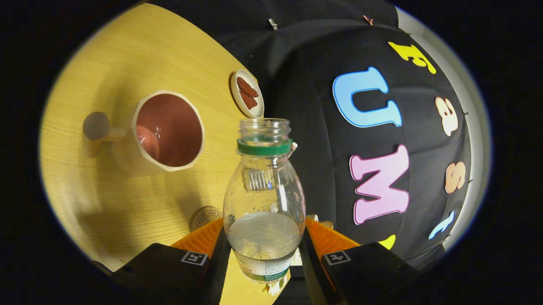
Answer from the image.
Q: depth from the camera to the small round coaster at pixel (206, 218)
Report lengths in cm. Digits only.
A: 22.4
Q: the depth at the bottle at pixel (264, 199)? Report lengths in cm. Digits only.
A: 8.9
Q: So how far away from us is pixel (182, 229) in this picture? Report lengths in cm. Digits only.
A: 17.1
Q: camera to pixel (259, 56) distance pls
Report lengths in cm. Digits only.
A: 72.2
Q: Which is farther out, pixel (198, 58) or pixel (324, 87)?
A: pixel (324, 87)
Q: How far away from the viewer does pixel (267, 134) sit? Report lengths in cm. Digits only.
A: 8.6
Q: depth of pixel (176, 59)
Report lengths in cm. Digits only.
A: 24.5
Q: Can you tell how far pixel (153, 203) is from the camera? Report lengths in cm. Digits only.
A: 14.6
